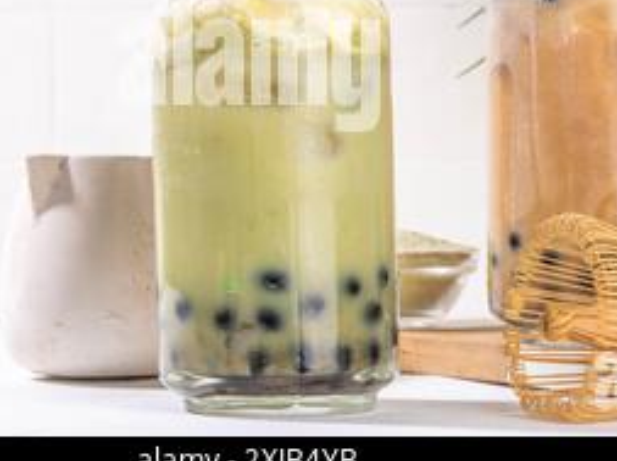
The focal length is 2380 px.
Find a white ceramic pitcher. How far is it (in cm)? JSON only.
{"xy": [81, 269], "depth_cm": 81.3}
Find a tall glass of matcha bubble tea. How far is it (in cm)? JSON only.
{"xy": [276, 198], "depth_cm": 72.9}
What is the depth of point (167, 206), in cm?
74.9
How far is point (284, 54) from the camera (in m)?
0.733
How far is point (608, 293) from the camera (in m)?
0.727
